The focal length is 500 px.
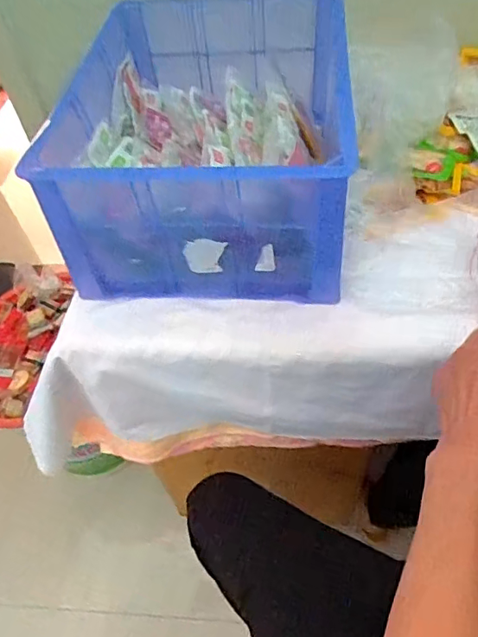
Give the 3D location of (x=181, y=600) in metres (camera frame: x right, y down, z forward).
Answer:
(-0.136, 0.663, 1.190)

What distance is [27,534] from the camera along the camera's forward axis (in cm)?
132.1

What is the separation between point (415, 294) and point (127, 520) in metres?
1.094

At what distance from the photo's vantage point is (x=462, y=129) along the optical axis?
0.721m

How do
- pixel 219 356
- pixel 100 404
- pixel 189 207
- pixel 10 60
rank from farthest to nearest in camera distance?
pixel 10 60 > pixel 100 404 > pixel 219 356 > pixel 189 207

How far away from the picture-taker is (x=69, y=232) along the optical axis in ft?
1.731

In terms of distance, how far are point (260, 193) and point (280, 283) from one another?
0.423ft

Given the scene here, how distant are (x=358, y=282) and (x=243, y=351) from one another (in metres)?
0.153

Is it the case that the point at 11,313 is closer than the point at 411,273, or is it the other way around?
the point at 411,273

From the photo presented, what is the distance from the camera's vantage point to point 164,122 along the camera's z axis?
0.674 m

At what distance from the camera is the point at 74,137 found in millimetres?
558

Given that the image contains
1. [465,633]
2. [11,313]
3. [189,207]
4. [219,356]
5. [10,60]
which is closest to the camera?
[465,633]

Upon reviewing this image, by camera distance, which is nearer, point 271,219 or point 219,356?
point 271,219

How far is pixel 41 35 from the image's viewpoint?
0.906 metres

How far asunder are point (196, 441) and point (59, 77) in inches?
29.18

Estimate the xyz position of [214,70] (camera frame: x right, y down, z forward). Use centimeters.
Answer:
(-3.6, -37.0, 74.7)

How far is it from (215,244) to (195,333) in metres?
0.101

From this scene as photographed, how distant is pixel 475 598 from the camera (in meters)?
0.288

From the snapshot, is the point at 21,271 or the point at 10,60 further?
the point at 21,271

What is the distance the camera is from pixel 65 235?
0.532m

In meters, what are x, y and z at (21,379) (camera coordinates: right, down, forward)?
(-0.439, 0.124, 1.019)

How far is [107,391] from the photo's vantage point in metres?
0.602

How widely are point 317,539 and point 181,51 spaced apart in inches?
26.80
